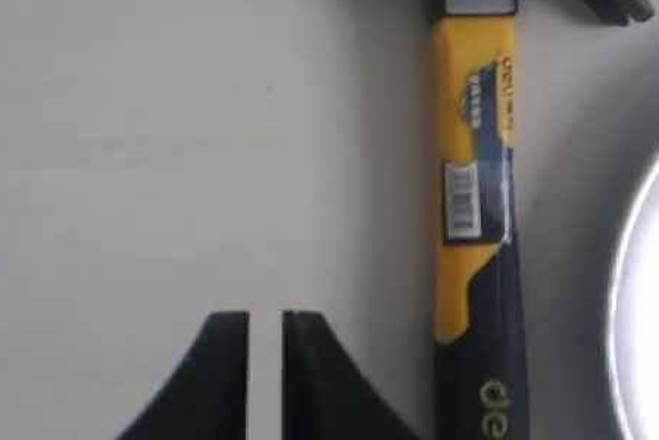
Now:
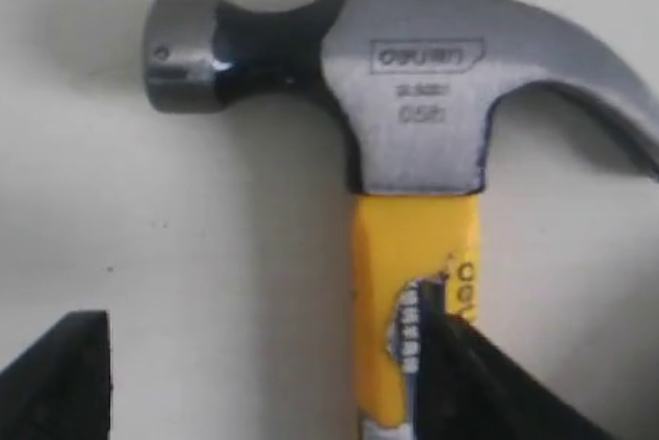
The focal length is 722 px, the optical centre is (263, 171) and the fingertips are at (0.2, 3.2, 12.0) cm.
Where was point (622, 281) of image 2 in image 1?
[595, 90]
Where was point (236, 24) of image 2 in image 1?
out of view
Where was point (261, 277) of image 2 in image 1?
[367, 94]
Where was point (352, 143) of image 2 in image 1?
out of view
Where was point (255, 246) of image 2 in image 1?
[363, 73]
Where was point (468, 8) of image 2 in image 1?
out of view
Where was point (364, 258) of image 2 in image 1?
[446, 55]
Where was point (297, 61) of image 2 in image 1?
out of view
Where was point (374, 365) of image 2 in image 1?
[452, 125]
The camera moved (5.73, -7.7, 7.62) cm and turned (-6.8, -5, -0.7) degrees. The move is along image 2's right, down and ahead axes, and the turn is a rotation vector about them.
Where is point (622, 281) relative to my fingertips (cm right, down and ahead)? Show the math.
Same point in image 1: (595, 90)
Lens distortion: small
Corrected for the turn = (595, 90) rotated by (6.8, 5, 0.7) degrees = (684, 0)
Parallax in y = 0 - 281 = -281 px
Pixels from centre = 0 - 171 = -171 px
Depth = (focal length * move down - pixels from centre * move ahead) / parallax = (722 * (-7.7) - (-171) * 7.62) / (-281) = (-5559.4 - (-1303.02)) / (-281) = -4256.38 / (-281) = 15.1 cm
Right of the camera = (x - centre x) * depth / focal length = (622 - 263) * 15.1 / 722 = 7.5 cm
Down from the camera = (y - centre y) * depth / focal length = (281 - 171) * 15.1 / 722 = 2.3 cm
From the fingertips = (right, down, depth) - fingertips = (7.5, 2.3, 15.1) - (0.2, 3.2, 12.0) = (7.3, -0.9, 3.1) cm
Is that point where the fingertips would close? no
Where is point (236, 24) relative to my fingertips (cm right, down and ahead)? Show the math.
Same point in image 1: out of view, so can't triangulate
Depth by eye ~ 13.1 cm
Right of the camera = (x - centre x) * depth / focal length = (236 - 263) * 13.1 / 722 = -0.5 cm
Down from the camera = (y - centre y) * depth / focal length = (24 - 171) * 13.1 / 722 = -2.7 cm
From the fingertips = (right, down, depth) - fingertips = (-0.5, -2.7, 13.1) - (0.2, 3.2, 12.0) = (-0.7, -5.9, 1.1) cm
Is that point where the fingertips would close? no
